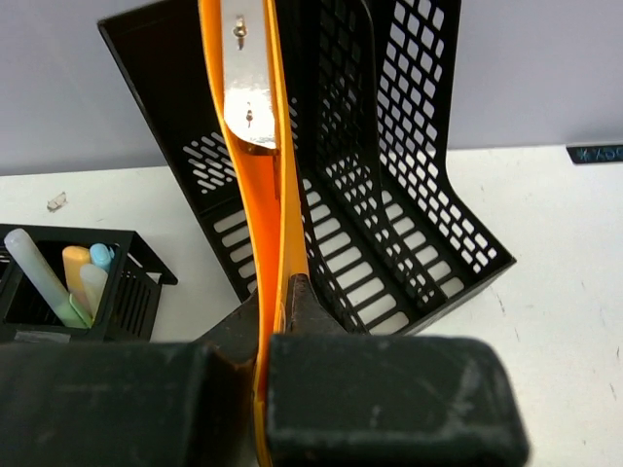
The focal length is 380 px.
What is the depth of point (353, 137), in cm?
38.0
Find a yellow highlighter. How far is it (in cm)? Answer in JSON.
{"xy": [76, 257], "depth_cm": 33.0}
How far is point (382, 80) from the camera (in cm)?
40.4
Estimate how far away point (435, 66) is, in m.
0.33
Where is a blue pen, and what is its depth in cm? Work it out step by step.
Position in the image: (100, 253)
Opposite edges: (100, 243), (100, 268)
Apparent size = 268 − 243 = 25 px
Real size ≈ 2.2 cm
Distance from the camera = focal length × real size ÷ apparent size = 380 × 2.2 ÷ 25 = 33.4 cm
